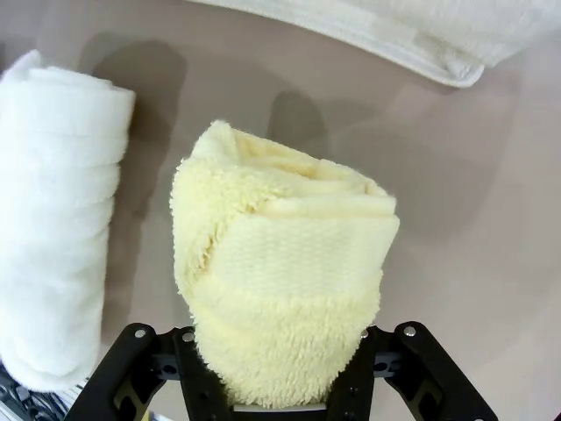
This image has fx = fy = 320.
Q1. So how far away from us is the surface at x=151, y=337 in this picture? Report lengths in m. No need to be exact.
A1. 0.10 meters

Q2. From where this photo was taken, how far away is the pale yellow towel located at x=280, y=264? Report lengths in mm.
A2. 83 millimeters

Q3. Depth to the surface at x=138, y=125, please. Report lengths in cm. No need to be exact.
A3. 17 centimeters

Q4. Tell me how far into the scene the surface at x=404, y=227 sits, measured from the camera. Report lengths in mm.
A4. 170 millimeters

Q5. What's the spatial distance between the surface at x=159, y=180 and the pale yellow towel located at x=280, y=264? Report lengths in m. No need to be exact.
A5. 0.12 meters

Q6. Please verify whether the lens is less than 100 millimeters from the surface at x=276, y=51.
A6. Nope

